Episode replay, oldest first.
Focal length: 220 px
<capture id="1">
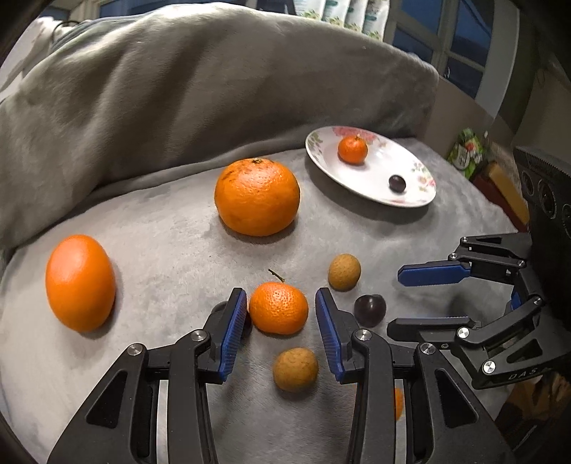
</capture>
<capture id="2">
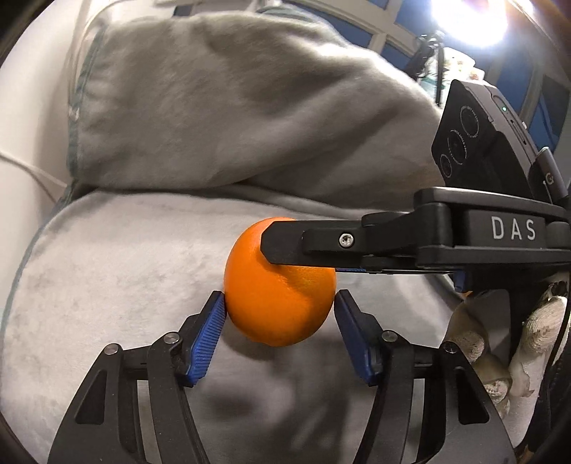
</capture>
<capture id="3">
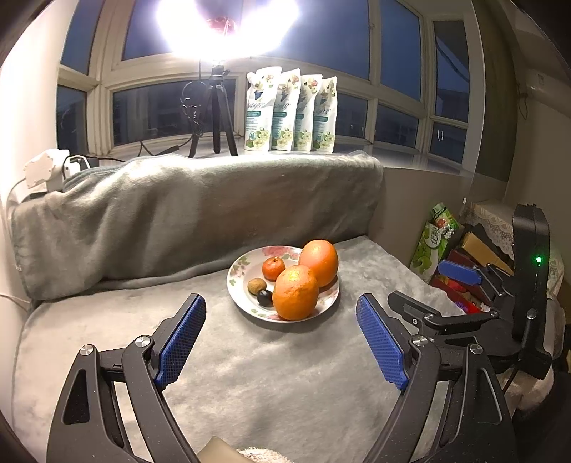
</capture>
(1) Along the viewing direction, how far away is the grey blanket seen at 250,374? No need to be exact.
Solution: 9 in or so.
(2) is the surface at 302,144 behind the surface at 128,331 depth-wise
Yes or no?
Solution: Yes
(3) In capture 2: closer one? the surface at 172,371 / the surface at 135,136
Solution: The surface at 172,371, it seems.
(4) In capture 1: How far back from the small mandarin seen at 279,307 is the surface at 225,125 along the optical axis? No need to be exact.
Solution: Looks like 4 in.
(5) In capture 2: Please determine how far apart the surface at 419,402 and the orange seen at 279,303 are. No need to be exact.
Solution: The distance is about 7 in.
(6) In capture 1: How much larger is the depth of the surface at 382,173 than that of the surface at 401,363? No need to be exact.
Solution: Approximately 8 in.
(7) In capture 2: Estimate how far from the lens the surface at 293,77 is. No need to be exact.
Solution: Roughly 6 in from the viewpoint.
